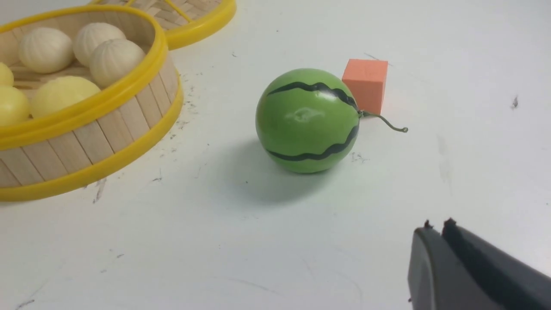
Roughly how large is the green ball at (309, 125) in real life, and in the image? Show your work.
Actual size ≈ 7.2 cm
Opposite edges: (285, 73), (329, 168)
Size in the image = √((329 - 285)² + (168 - 73)²) = 105 px
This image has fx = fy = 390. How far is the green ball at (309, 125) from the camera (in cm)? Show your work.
Depth = focal length × actual size / size in the image = 390 × 7.2 / 105 = 26.7 cm
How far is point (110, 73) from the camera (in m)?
0.346
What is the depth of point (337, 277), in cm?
23.5
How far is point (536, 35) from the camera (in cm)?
39.6
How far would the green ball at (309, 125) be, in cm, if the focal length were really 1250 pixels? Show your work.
Depth = focal length × actual size / size in the image = 1250 × 7.2 / 105 = 85.7 cm
